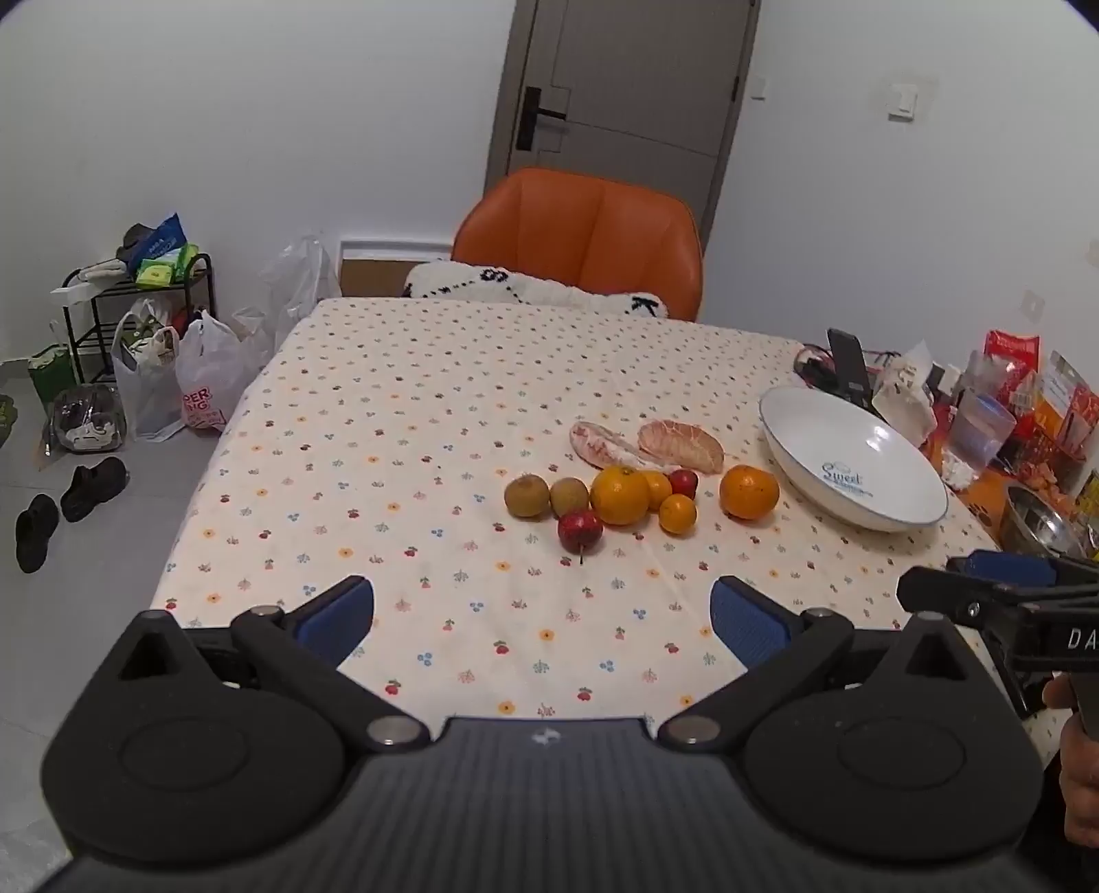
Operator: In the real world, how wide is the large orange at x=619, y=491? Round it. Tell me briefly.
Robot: About 4 cm across.
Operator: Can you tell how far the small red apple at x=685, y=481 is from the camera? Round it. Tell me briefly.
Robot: The camera is 34 cm from the small red apple at x=685, y=481.
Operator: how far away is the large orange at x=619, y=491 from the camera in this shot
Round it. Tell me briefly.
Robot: Somewhere near 31 cm.
